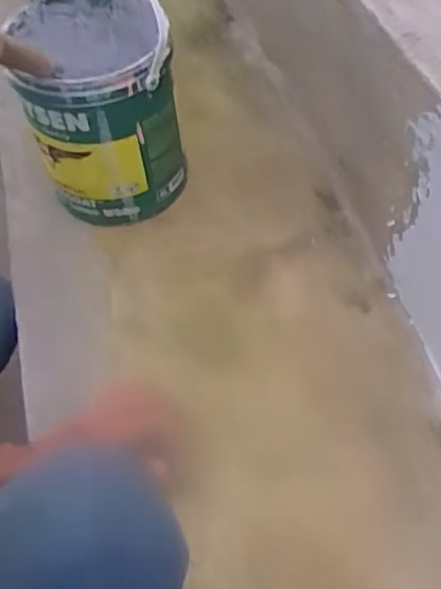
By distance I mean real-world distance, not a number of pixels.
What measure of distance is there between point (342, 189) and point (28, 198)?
1.253 feet

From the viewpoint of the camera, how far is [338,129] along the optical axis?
0.798 meters

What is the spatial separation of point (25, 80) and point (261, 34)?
47.8 cm

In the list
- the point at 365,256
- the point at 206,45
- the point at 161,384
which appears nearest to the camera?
the point at 161,384

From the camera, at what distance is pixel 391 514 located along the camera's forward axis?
0.540 meters

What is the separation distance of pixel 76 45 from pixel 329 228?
0.360 m

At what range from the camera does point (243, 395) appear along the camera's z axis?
2.020 ft

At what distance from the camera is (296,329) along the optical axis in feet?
2.138

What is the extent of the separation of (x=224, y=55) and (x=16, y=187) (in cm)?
36.7

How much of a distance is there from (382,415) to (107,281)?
0.324m

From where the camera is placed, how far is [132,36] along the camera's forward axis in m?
0.742

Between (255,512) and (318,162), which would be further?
(318,162)

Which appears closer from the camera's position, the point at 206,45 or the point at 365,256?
the point at 365,256

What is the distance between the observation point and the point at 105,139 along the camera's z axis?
66.0 cm

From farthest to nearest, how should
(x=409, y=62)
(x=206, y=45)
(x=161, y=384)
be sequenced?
(x=206, y=45) → (x=161, y=384) → (x=409, y=62)

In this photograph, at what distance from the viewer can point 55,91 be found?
61.1 centimetres

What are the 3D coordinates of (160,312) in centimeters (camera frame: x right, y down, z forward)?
(-6.2, 1.8, 68.2)

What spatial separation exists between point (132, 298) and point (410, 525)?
0.353 metres

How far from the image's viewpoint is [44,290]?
2.298 feet

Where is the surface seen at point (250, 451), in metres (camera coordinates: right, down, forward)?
(0.028, 0.142, 0.584)

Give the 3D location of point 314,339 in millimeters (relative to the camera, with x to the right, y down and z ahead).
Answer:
(96, 45, 644)

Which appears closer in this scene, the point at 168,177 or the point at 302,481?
the point at 302,481

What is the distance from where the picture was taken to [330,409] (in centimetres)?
60.3
